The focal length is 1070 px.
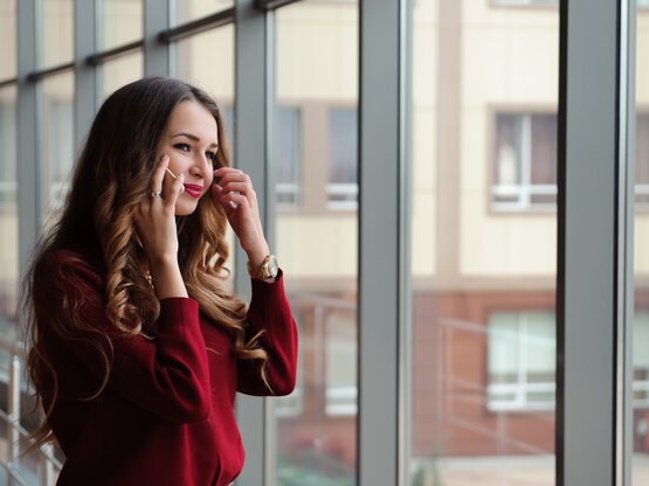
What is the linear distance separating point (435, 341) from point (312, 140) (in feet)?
25.1

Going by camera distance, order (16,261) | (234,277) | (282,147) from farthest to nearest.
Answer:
(16,261)
(282,147)
(234,277)

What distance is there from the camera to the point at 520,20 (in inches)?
232

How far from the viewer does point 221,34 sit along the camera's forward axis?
530 cm

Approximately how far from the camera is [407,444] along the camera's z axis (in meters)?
2.79

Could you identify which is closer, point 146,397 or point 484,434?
point 146,397

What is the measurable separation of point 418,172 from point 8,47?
484 cm

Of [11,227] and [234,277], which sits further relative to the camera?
[11,227]

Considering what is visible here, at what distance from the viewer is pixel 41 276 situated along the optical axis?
150 cm

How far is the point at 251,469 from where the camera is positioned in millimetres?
3427

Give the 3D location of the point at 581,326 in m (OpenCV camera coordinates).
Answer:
(0.44, 0.14, 1.84)

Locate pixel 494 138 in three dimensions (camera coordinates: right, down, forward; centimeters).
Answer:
(220, -136, 1384)

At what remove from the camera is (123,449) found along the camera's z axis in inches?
58.7

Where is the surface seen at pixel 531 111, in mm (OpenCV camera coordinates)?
(1805, -1147, 9313)

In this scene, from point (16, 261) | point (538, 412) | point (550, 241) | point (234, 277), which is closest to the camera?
point (234, 277)

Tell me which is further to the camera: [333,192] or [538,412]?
[538,412]

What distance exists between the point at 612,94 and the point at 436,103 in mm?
10008

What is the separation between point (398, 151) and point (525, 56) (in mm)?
11016

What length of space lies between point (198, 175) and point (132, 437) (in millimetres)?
387

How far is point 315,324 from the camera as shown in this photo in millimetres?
6820

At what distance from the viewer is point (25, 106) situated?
6357mm

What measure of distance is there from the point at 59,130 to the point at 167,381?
5142mm

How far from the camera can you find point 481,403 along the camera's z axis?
13424 mm
